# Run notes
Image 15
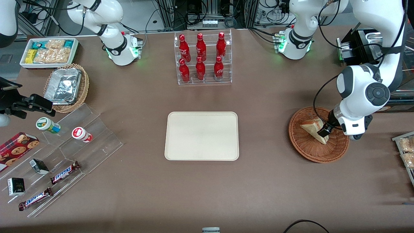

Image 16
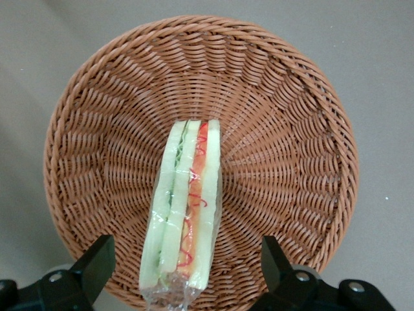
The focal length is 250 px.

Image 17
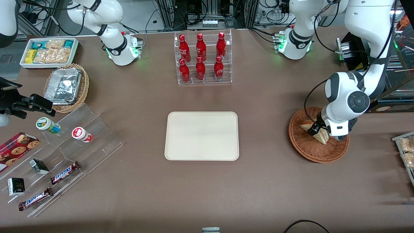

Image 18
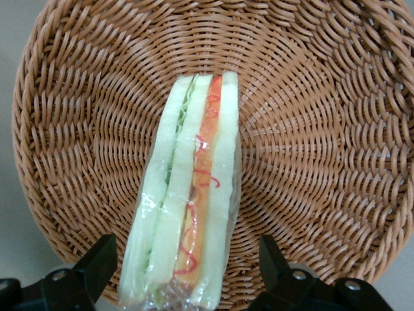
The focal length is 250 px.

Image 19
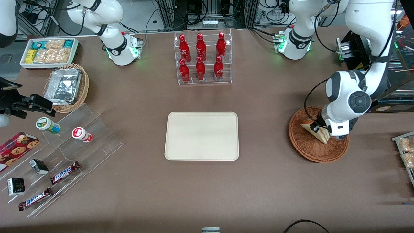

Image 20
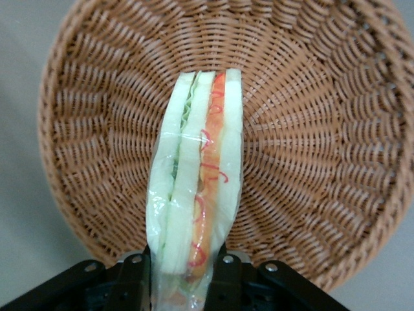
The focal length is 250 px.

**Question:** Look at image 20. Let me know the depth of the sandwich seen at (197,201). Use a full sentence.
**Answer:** Along the camera's viewing axis, the sandwich seen at (197,201) is 5 in out.

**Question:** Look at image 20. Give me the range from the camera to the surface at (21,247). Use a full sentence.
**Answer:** From the look of it, the surface at (21,247) is 12 in from the camera.

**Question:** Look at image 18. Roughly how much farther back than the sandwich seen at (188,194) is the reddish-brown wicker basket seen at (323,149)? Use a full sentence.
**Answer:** From the viewpoint, the reddish-brown wicker basket seen at (323,149) is farther than the sandwich seen at (188,194) by approximately 3 in.

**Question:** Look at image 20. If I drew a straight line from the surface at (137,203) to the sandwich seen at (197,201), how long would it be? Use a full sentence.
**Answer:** As the crow flies, the surface at (137,203) to the sandwich seen at (197,201) is 5 in.

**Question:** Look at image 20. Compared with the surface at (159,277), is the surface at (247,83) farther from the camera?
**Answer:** Yes

